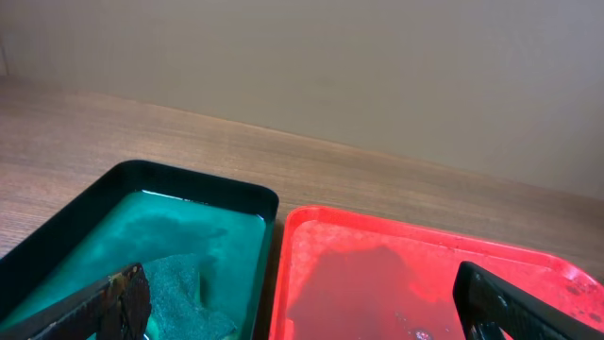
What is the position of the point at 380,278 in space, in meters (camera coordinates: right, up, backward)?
(0.085, -0.117, -0.332)

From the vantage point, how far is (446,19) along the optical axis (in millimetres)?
513

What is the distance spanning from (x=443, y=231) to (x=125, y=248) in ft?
1.237

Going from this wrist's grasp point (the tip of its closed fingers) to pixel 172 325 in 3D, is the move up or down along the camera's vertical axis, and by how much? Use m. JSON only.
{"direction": "down", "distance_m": 0.078}

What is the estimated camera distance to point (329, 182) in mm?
490

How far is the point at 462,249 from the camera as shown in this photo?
0.407m

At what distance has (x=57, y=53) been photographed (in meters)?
0.551

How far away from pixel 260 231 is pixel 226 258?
0.056 m

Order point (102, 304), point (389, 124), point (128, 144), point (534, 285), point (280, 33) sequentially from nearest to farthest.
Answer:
point (102, 304) < point (534, 285) < point (128, 144) < point (280, 33) < point (389, 124)

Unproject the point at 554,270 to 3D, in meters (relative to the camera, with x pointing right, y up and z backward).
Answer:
(0.341, -0.135, -0.411)

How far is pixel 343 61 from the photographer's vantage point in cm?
55.1

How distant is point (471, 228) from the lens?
467 millimetres

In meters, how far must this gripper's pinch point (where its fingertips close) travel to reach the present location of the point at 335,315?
0.212

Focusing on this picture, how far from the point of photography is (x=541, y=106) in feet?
1.919

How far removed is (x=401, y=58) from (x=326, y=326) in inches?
18.27

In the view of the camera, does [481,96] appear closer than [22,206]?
No

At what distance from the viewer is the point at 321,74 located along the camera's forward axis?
1.846ft

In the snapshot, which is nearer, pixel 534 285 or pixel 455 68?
pixel 534 285

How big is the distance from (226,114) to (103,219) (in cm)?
33.6

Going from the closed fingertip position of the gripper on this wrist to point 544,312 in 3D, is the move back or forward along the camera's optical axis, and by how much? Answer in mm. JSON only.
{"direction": "back", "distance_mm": 31}

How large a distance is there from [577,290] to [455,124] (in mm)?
332

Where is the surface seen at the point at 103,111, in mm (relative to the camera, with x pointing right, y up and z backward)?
(-344, 102, -524)

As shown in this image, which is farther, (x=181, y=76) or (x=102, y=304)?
(x=181, y=76)

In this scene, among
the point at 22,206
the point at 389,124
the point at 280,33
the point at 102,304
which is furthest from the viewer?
the point at 389,124

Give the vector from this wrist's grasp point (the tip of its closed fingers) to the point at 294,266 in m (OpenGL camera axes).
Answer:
(-0.007, -0.066, -0.224)

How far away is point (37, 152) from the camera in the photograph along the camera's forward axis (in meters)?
0.392

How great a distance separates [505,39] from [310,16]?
0.340 m
